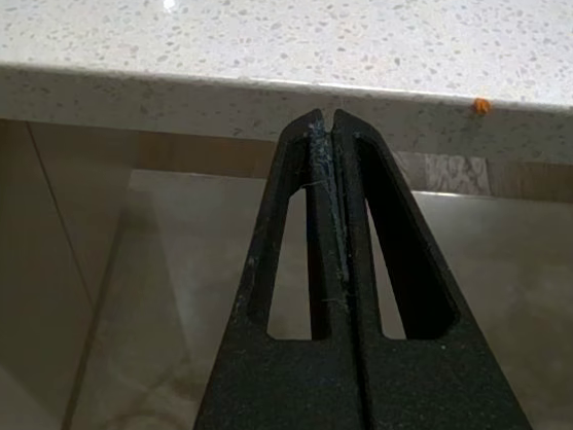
For my depth test, please say which of pixel (51, 182) and pixel (533, 191) is the farther object.
A: pixel (533, 191) B: pixel (51, 182)
Answer: A
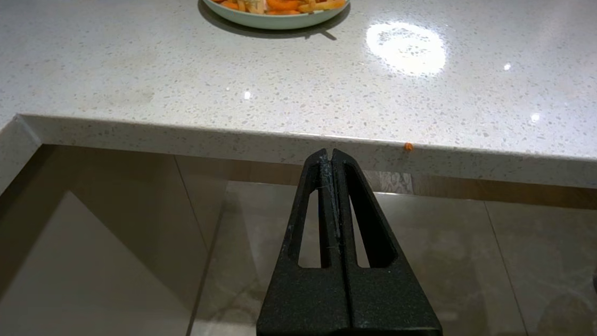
For my depth test, please say which of pixel (530, 312) and pixel (569, 245) is the farther object.
A: pixel (569, 245) B: pixel (530, 312)
Answer: A
